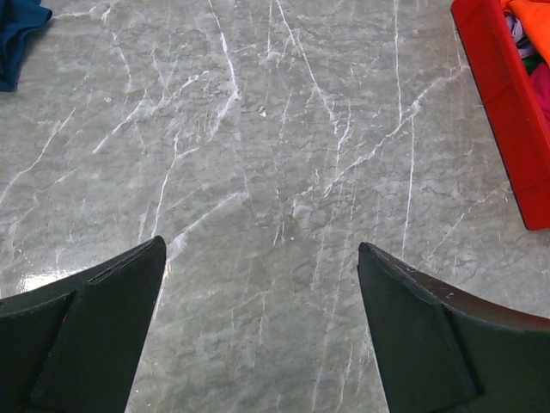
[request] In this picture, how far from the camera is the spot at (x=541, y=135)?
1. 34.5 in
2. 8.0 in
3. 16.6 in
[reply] 3
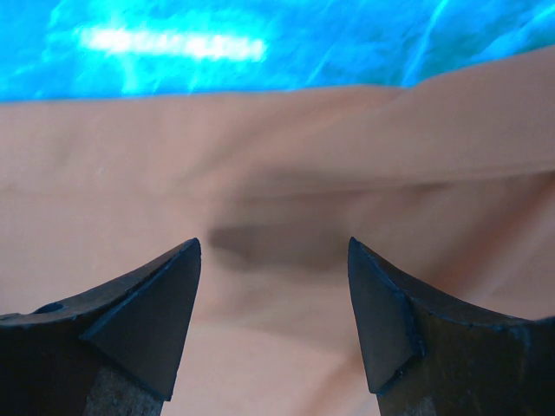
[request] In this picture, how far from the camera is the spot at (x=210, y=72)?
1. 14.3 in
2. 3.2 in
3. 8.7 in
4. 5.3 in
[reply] 4
